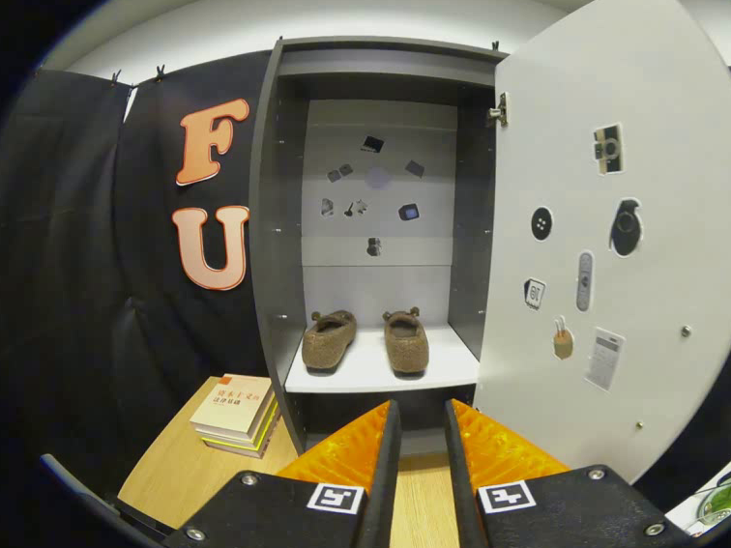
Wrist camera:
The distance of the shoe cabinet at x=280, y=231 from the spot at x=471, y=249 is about 36 centimeters.
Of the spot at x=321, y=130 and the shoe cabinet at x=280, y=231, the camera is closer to the shoe cabinet at x=280, y=231.
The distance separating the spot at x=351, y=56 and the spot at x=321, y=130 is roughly 32 centimeters.
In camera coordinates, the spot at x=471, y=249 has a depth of 60 centimeters.
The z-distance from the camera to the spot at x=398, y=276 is 75 centimeters.
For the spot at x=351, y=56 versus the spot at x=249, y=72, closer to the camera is the spot at x=351, y=56.
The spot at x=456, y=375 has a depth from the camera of 51 centimeters.
